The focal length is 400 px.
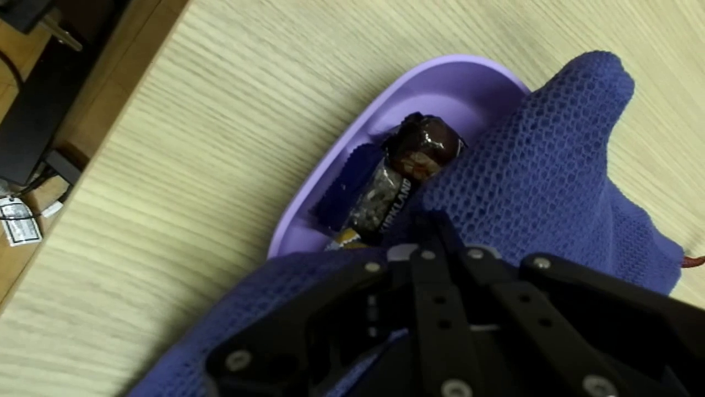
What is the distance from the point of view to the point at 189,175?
179 mm

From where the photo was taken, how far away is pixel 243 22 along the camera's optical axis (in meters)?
0.179

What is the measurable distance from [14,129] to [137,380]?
69.7 cm

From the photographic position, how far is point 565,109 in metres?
0.178

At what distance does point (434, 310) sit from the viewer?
0.095 m

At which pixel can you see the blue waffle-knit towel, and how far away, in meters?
(513, 176), 0.169 meters

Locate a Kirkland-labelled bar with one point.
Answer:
(380, 199)

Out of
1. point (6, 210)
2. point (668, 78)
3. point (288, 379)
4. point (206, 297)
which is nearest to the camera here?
point (288, 379)

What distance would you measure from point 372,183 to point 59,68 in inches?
28.94

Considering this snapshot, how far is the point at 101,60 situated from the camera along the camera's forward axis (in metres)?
0.764

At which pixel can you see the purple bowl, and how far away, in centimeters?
[465, 91], 21.8 centimeters

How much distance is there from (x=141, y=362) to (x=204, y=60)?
13.7 cm

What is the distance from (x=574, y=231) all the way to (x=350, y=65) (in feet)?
0.450

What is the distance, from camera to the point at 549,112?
0.579 feet

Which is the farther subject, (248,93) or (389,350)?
(248,93)

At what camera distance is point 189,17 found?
0.559 feet

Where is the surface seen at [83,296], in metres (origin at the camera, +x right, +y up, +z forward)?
(-0.113, -0.041, 0.169)

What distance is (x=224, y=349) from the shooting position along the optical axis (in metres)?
0.090

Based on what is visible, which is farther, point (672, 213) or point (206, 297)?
point (672, 213)

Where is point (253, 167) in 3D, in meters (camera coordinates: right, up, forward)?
(-0.048, 0.014, 0.190)
